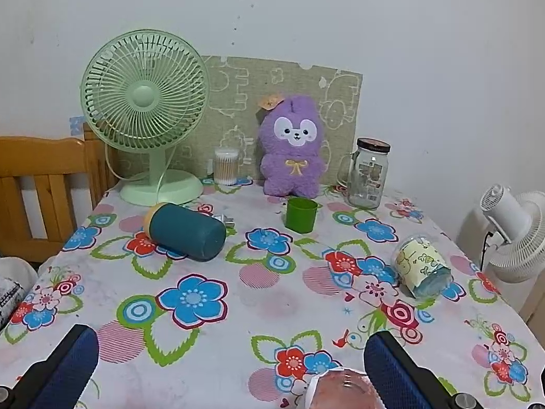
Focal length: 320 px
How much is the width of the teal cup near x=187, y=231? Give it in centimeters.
Around 6.8 cm, I'd say.

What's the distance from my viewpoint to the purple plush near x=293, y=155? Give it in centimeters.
About 63.5 cm.

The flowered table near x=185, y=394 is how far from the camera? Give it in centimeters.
That's 26.2 cm.

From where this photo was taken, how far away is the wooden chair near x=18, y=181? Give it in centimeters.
About 72.7 cm from the camera.

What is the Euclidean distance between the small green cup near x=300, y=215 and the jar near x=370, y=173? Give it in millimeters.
~215 mm

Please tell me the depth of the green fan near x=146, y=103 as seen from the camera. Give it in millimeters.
468 mm, roughly.

